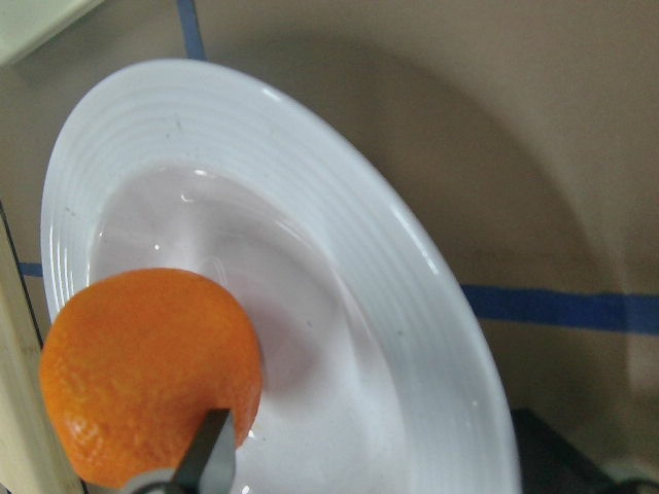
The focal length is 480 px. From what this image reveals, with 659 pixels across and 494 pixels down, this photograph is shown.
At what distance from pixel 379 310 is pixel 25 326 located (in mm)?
332

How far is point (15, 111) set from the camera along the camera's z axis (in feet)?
0.894

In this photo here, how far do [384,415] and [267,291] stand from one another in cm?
6.0

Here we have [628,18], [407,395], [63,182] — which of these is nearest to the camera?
[628,18]

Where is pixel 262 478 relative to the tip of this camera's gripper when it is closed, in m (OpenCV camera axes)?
(-0.043, 0.042, 0.047)

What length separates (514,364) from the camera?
131 mm

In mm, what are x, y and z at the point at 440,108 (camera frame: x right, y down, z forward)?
(27, -35, 124)

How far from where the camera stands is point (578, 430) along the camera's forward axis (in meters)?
0.126

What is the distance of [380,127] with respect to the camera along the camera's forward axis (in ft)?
0.446

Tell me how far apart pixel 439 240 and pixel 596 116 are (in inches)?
1.94

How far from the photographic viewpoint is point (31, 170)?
0.921 feet

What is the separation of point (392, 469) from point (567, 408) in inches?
2.27

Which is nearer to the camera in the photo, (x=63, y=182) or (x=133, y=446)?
(x=133, y=446)

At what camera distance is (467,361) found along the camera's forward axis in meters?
0.107

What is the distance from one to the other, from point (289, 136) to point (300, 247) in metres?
0.045

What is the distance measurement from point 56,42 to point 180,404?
0.192 metres

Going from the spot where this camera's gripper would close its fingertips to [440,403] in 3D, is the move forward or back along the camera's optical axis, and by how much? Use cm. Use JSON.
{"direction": "back", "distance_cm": 4.4}

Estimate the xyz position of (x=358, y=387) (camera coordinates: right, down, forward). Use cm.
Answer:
(0.8, 4.9, 16.2)

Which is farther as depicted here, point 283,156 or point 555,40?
point 283,156

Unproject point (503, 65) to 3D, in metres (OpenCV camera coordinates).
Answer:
(0.040, -0.042, 0.113)

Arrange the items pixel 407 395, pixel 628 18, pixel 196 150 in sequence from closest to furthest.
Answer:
pixel 628 18 → pixel 407 395 → pixel 196 150

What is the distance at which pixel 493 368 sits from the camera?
10.5 centimetres

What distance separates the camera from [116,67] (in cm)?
20.4

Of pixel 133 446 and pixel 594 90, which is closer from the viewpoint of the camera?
pixel 594 90

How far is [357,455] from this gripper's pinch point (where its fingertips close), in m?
0.019

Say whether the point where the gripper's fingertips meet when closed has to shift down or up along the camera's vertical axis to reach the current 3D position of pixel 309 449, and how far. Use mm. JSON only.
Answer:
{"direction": "down", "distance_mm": 21}

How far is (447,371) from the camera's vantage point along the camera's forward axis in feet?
0.363
